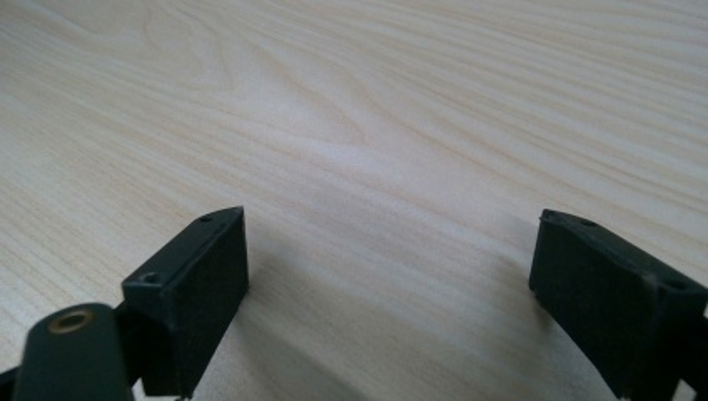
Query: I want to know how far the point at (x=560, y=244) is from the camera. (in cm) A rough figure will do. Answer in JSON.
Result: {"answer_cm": 8}
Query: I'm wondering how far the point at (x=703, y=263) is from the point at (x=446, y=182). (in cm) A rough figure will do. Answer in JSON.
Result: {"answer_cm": 8}
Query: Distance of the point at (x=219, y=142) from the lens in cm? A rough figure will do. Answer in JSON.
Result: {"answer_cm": 13}
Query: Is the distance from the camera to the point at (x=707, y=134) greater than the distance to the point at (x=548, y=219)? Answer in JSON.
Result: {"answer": true}
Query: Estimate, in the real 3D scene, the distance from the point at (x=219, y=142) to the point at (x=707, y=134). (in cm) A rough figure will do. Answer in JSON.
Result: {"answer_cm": 17}
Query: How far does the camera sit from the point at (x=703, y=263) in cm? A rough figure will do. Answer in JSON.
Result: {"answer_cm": 10}
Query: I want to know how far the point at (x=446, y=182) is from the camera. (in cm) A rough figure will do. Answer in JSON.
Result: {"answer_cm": 12}
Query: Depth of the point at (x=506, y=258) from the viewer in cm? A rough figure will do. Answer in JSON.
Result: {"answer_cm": 10}
